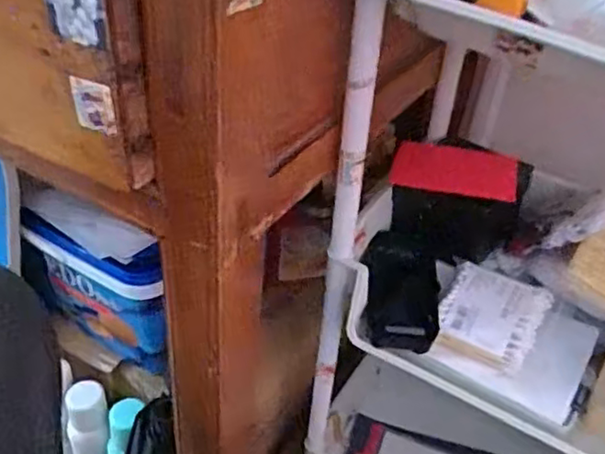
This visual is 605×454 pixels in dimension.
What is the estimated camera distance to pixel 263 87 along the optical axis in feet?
1.059

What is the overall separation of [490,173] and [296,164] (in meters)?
0.198

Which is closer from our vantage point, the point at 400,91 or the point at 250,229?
the point at 250,229

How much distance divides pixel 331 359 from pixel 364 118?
0.743ft

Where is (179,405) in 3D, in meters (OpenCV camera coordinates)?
(-0.086, 0.125, 0.455)

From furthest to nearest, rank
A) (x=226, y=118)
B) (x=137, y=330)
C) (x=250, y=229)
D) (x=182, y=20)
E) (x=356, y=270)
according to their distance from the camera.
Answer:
(x=137, y=330)
(x=356, y=270)
(x=250, y=229)
(x=226, y=118)
(x=182, y=20)

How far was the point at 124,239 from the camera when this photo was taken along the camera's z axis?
53.1 centimetres

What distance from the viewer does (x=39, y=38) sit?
303 millimetres

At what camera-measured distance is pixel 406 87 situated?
49.5 centimetres

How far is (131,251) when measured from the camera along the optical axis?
52.8 cm

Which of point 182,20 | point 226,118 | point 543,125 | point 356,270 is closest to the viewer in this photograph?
point 182,20

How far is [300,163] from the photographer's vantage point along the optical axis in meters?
0.383

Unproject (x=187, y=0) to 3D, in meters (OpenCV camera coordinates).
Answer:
(-0.047, -0.092, 0.264)

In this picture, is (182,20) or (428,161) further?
(428,161)

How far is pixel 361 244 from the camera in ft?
1.669

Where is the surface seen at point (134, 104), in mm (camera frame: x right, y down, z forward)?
(-79, -58, 307)

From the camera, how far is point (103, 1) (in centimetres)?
26.8

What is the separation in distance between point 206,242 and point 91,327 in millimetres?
319

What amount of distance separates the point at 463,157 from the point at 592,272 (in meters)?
0.139

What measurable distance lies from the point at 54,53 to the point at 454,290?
32.1 centimetres

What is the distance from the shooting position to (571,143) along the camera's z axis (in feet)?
2.517

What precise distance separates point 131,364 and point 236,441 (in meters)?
0.174

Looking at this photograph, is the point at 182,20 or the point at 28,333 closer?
the point at 182,20
